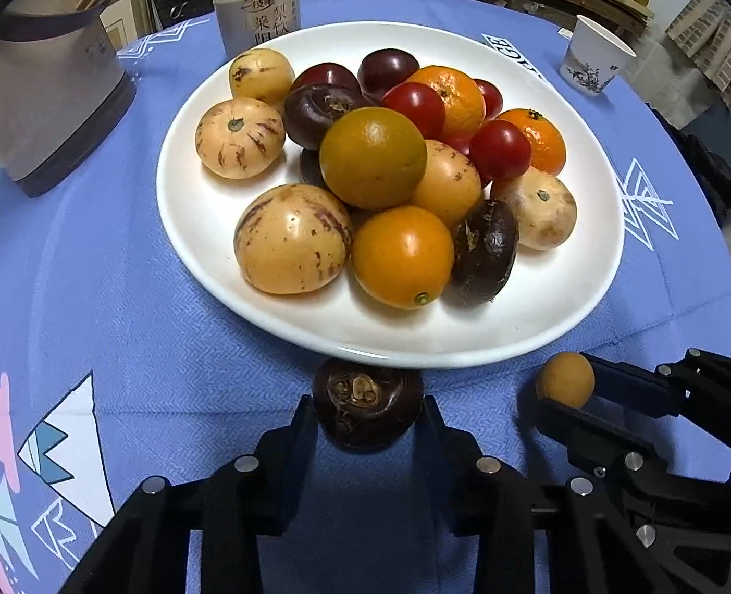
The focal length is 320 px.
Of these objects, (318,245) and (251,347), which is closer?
(318,245)

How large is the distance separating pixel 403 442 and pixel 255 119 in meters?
0.158

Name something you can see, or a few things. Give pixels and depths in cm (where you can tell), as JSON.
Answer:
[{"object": "paper cup", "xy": [594, 54]}, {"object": "white plate", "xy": [566, 301], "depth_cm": 11.7}, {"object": "beige bucket", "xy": [28, 88]}, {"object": "orange", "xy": [402, 258], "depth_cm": 10.3}, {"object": "drink can", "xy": [257, 9]}, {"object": "blue tablecloth", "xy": [106, 292], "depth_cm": 13.6}]

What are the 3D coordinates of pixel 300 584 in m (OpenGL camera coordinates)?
(-0.029, -0.124, -0.096)

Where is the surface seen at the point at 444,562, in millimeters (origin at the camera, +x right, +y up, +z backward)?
(35, -116, -102)

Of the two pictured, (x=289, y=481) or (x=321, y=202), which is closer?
(x=289, y=481)

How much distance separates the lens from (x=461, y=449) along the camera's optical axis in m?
0.082

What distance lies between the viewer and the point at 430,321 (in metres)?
0.127

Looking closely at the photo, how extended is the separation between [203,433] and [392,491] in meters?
0.084

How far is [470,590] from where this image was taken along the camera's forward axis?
0.096 meters

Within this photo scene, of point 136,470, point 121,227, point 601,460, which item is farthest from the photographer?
point 121,227

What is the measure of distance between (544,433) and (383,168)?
115mm

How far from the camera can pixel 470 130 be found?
0.143 meters

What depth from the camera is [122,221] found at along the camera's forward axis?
15.1 cm

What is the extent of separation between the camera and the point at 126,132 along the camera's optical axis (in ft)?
0.598

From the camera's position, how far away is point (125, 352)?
4.96 inches

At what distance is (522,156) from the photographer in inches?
4.33

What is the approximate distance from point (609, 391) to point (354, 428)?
0.113 metres
